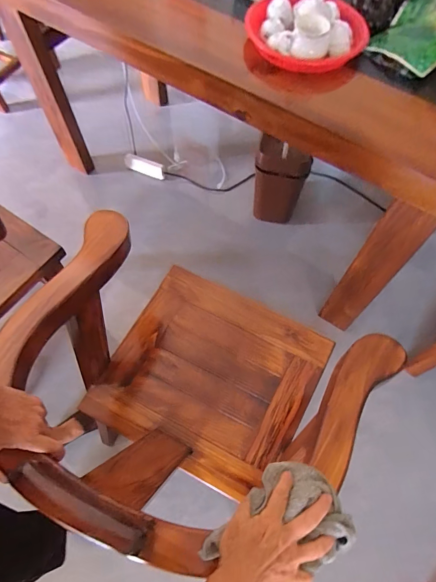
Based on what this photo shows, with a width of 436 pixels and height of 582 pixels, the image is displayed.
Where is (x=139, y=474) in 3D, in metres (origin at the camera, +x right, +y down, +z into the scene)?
(-0.125, 0.292, 0.491)

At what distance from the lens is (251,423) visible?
72.7cm

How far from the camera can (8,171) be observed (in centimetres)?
176.8

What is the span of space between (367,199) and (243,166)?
0.607 meters

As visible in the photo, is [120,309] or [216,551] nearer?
[216,551]

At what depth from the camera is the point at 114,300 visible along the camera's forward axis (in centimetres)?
134.4

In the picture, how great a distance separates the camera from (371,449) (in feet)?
3.794

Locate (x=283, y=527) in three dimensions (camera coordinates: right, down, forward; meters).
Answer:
(0.075, 0.270, 0.344)

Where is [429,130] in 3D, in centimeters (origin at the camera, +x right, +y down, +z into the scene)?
(45.0, -32.6, 79.9)

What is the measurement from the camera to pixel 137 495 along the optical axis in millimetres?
450

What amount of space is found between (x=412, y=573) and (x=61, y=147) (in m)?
2.085

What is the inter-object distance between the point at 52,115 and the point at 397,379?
1688 millimetres

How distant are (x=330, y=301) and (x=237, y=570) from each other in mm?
1018

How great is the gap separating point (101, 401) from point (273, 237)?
1.080m

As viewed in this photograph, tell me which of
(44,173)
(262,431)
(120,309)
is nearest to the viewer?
(262,431)

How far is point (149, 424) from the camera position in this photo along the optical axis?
2.375 ft

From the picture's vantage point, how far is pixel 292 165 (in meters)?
1.324

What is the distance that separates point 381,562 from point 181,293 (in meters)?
1.014

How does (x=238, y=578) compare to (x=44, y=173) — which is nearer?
(x=238, y=578)

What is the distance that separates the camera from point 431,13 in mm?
895

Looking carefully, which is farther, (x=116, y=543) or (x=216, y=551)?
(x=216, y=551)

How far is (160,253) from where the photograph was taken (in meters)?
1.492

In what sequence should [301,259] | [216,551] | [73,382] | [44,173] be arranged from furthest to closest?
[44,173] > [301,259] > [73,382] > [216,551]
